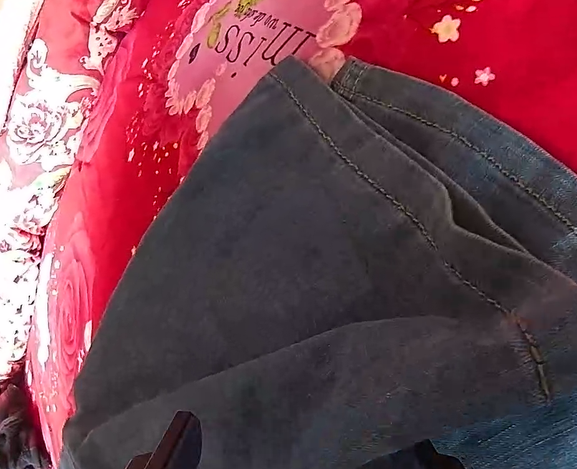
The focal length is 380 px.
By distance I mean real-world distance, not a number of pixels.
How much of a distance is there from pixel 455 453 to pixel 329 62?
17.5cm

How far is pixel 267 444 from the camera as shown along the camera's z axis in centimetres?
13.2

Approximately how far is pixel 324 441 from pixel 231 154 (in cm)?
14.1

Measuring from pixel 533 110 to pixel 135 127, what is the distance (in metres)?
0.355

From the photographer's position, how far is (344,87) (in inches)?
6.41

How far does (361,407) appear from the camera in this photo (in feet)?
0.344

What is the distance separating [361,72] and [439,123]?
1.90 inches

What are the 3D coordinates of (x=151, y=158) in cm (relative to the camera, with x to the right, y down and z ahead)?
(-11.5, -6.8, 31.1)

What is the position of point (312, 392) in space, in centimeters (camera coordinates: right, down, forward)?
(0.8, 5.4, 12.3)

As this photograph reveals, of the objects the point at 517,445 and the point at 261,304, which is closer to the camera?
the point at 517,445

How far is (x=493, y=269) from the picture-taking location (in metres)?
0.099

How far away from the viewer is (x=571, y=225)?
0.291 feet

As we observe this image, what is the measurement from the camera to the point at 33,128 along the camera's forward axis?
0.504 m

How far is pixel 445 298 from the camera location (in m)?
0.108

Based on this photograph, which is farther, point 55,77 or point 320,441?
point 55,77

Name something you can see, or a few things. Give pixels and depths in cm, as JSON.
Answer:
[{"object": "pants", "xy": [345, 275], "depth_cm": 13.6}]

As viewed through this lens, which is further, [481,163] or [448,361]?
[481,163]

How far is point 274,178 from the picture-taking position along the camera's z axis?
172 mm
